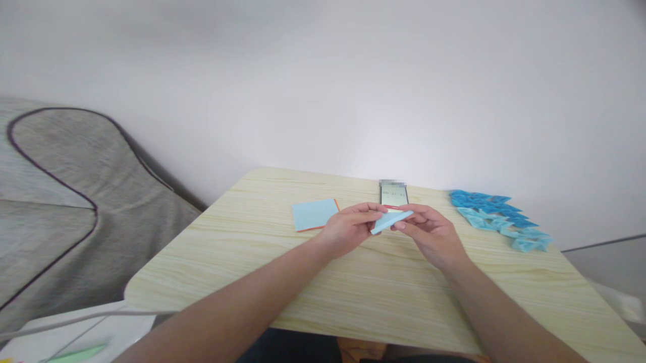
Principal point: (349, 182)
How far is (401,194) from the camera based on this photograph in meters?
0.438

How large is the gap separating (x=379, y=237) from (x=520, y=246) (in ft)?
1.064

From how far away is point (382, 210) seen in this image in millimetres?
290

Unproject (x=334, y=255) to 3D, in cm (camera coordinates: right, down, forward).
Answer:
(-2.3, 14.4, 23.8)

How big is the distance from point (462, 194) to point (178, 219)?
101.2 cm

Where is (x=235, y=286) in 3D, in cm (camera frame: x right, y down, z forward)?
(-14.7, 17.7, 20.5)

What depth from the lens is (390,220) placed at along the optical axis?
26.5 cm

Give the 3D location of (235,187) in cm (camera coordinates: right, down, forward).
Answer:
(-28.4, 1.5, 39.7)

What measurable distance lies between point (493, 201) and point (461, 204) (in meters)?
0.114

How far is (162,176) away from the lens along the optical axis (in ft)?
1.828

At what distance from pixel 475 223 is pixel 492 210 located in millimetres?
85

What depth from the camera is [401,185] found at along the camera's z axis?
1.503ft

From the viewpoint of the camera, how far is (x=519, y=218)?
0.422 meters

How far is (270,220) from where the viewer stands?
1.105 feet

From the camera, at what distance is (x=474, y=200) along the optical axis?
451 mm

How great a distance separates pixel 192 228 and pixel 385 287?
382 mm

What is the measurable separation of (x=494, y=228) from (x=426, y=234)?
0.285 m

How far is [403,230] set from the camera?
25.0 cm
